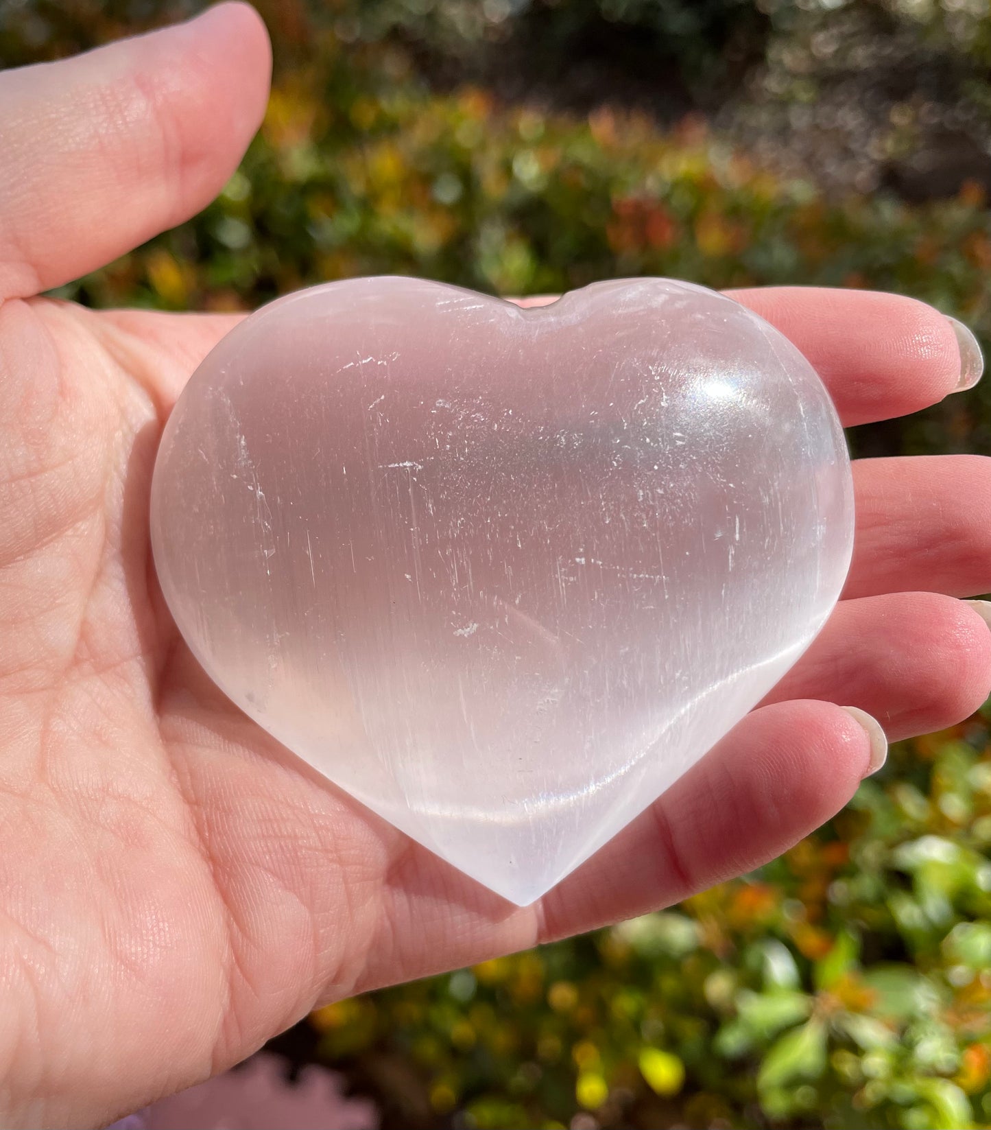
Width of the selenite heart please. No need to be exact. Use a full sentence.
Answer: The real width of the selenite heart is roughly 8 centimetres.
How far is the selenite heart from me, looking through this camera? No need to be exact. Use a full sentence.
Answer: From the viewpoint of this photo, the selenite heart is 17 centimetres away.
